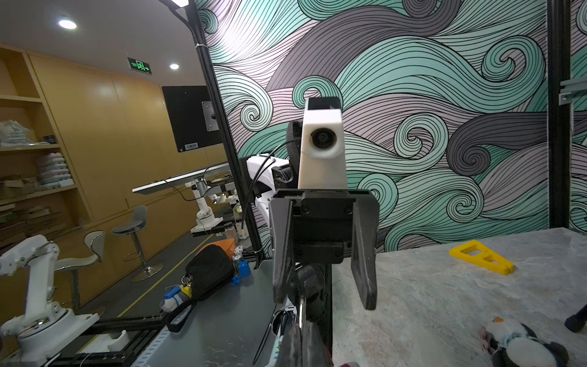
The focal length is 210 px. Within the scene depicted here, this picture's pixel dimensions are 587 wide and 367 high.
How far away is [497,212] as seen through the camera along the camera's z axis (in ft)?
2.348

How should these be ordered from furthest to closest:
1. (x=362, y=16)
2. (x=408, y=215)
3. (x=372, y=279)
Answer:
1. (x=408, y=215)
2. (x=362, y=16)
3. (x=372, y=279)

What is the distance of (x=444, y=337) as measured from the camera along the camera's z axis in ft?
1.323

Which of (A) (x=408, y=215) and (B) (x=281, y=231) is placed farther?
(A) (x=408, y=215)

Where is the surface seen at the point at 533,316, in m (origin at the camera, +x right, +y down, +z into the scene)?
(0.464, 0.250, 0.406)

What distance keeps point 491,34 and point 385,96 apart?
1.085 feet

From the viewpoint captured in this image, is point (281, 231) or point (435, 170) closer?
point (281, 231)

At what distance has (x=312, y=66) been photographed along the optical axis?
0.668 m

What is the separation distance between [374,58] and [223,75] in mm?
500

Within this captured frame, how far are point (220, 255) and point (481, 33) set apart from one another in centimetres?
107.0

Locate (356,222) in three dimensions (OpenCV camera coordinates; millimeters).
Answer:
(44, 29, 155)

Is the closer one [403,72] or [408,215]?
[403,72]

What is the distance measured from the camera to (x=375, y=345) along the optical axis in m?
0.413

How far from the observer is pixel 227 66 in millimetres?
698

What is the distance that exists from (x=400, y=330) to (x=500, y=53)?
2.562ft

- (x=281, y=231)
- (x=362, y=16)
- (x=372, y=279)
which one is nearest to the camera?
(x=372, y=279)

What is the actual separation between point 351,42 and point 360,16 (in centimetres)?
7.0

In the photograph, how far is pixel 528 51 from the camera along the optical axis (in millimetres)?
607

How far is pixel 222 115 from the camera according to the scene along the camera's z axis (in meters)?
0.731

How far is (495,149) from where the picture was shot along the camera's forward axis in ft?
2.203

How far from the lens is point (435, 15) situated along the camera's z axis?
0.609 meters

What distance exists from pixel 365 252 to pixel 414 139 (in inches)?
26.54

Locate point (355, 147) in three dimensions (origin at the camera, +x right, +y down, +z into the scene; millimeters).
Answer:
(198, -108, 717)
